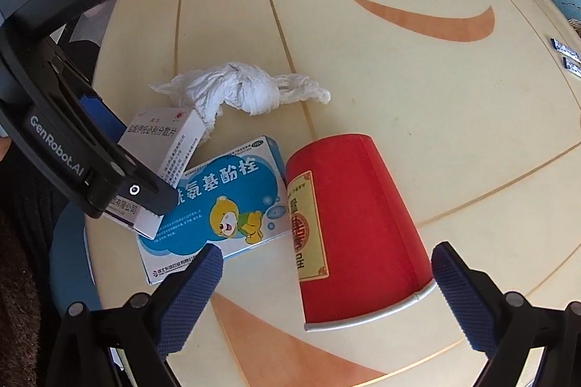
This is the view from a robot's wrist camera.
the red paper cup at (363, 266) grasp width:
58 millimeters.
